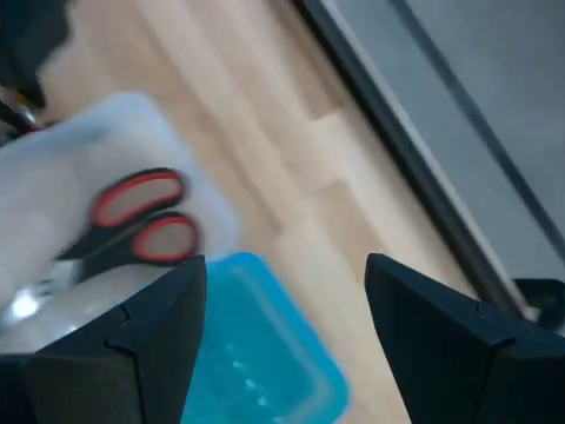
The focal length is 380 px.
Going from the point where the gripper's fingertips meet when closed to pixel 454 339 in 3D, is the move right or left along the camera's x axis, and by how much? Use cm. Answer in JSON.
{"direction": "right", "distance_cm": 2.7}

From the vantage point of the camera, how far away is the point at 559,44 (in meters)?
1.994

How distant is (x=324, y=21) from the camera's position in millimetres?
361

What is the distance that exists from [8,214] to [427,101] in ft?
5.525

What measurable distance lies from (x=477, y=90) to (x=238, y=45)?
1.735 m

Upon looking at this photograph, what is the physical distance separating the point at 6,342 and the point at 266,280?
0.173m

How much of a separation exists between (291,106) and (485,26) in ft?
6.437

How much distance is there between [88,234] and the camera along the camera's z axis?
255mm

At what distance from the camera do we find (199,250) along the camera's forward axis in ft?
0.910

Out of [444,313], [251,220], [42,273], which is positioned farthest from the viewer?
[251,220]

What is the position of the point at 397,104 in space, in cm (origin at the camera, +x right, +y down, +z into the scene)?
(10.6, -10.0, 36.2)

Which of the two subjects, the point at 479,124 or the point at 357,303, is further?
the point at 479,124

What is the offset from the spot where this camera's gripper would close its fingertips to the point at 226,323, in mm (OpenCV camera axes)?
(-45, 63, 171)

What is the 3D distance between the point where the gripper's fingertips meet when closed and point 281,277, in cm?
19.9

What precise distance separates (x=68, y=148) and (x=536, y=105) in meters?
2.125

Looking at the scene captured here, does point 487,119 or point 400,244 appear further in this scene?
point 487,119

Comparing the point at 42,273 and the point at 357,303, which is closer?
the point at 42,273

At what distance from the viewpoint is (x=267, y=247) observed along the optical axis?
1.008ft

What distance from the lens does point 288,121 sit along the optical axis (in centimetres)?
33.8

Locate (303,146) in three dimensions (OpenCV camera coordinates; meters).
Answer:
(0.018, -0.057, 0.337)

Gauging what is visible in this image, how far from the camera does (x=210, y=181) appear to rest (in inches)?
11.87

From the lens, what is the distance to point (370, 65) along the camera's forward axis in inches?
14.27

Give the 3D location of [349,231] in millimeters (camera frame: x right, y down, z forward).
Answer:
(57, 17, 334)

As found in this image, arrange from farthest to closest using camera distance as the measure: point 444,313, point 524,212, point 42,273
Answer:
1. point 524,212
2. point 42,273
3. point 444,313

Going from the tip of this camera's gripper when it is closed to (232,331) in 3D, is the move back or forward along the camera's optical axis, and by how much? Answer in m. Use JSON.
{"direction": "forward", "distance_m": 0.171}

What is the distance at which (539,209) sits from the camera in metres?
1.717

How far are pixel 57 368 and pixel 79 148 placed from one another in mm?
276
